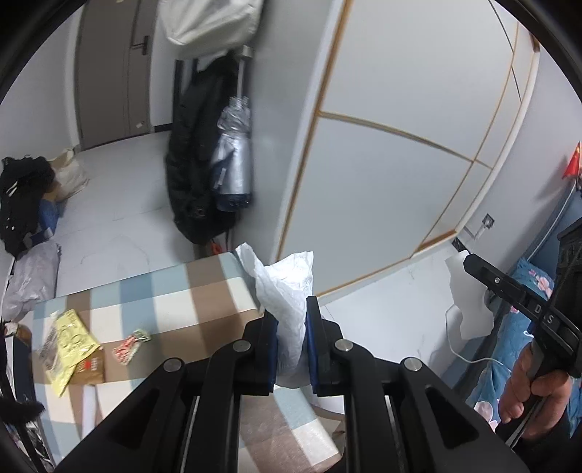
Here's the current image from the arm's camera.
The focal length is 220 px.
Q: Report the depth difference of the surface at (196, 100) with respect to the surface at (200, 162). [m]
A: -0.084
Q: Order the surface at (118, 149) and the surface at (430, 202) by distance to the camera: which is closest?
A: surface at (430, 202)
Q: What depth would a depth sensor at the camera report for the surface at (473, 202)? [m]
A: 1.113
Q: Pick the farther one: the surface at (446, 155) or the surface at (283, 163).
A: surface at (446, 155)
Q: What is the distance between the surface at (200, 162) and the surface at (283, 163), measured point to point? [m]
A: 0.196
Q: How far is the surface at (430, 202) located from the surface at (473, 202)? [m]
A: 0.917
